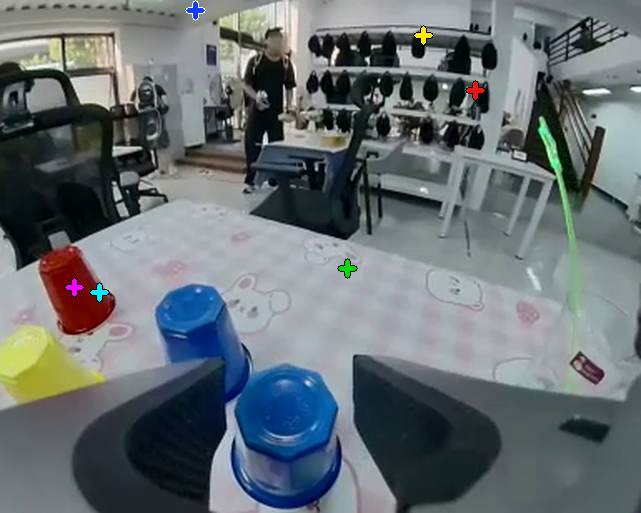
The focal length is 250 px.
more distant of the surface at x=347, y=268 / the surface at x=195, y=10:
The surface at x=195, y=10
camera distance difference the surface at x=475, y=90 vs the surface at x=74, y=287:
186.2cm
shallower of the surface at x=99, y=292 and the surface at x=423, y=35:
The surface at x=99, y=292
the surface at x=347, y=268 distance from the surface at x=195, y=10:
545.2cm
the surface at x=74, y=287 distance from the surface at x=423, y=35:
313.6cm
